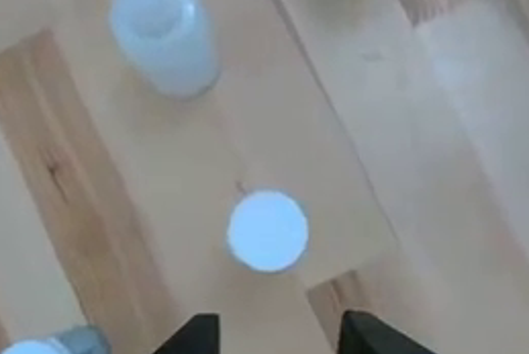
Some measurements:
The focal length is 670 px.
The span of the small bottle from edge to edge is 2.7 centimetres.
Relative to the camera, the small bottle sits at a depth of 21.7 centimetres.
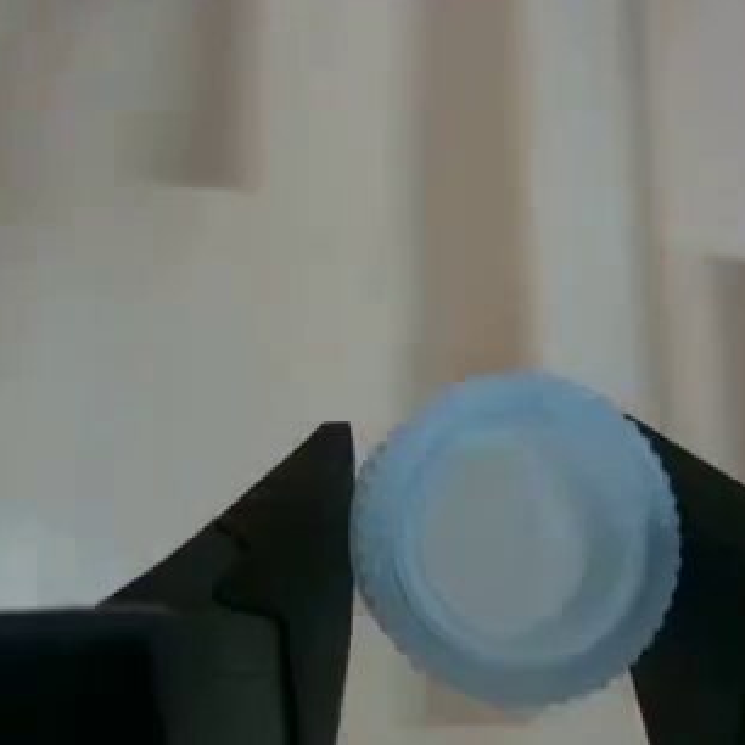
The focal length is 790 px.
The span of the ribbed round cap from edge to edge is 3.1 centimetres.
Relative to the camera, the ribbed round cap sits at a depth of 7.4 centimetres.
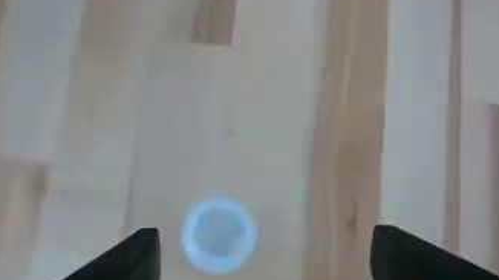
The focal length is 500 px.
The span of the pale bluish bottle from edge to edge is 3.0 centimetres.
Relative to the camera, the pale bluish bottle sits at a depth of 20.2 centimetres.
